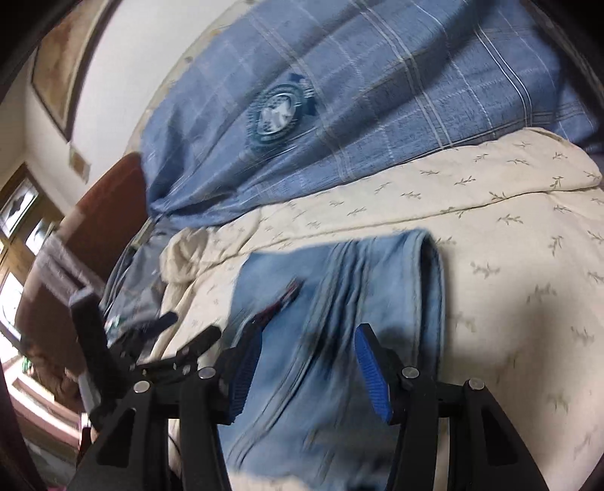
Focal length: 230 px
I'm trying to figure out if pixel (230, 418) or pixel (211, 320) is closer to the camera. Which?
Options: pixel (211, 320) | pixel (230, 418)
Answer:
pixel (230, 418)
how far away is pixel (124, 153) from the camera in this shot
Options: 859 millimeters | 430 millimeters | 215 millimeters | 108 millimeters
Answer:
859 millimeters
How far away does pixel (381, 284) sit from the point where this was shot?
Options: 144 millimeters | 69 millimeters | 100 millimeters
Answer:
144 millimeters
Determine whether pixel (282, 332) is positioned at a distance of less than 290 millimeters from the camera.
Options: Yes | No
Answer:
Yes
Depth to pixel (144, 186), please.
Options: 1459 millimeters | 861 millimeters
Answer:
861 millimeters
Taking depth into account, what's the distance between pixel (144, 186) and pixel (211, 320)?
Options: 1685 millimeters | 932 millimeters
Answer:
932 millimeters
what depth is pixel (491, 246) at
Options: 150 millimeters | 220 millimeters | 470 millimeters | 322 millimeters
Answer:
150 millimeters
